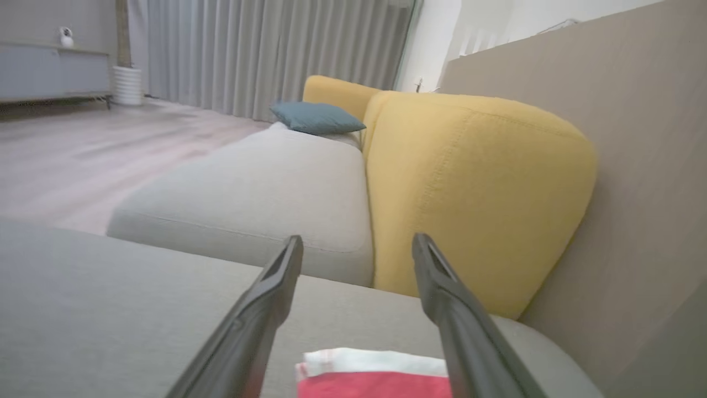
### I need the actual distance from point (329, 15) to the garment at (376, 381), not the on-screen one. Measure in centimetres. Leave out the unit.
378.5

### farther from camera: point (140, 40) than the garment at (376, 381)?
yep

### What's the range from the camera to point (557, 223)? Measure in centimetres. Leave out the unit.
44.9

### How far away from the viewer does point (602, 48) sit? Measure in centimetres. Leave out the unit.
50.6

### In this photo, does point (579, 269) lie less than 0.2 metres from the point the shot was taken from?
nope

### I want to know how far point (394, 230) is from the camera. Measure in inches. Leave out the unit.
21.4

